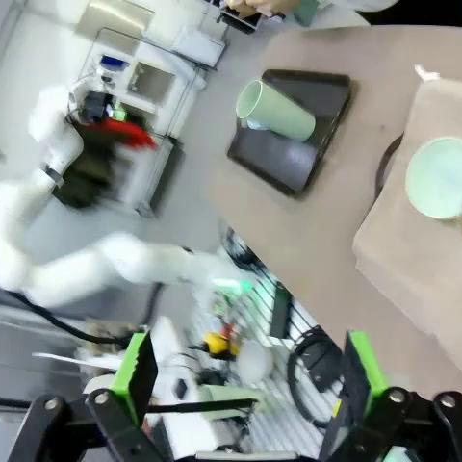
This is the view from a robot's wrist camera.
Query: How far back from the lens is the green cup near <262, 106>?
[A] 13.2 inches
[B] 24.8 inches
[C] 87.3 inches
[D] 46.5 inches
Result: B
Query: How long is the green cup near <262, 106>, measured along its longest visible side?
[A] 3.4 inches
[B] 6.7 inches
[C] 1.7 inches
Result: B
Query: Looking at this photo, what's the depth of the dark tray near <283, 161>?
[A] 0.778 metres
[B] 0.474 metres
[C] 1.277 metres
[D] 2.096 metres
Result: A
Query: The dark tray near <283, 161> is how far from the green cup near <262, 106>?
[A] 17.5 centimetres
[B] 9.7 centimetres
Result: A
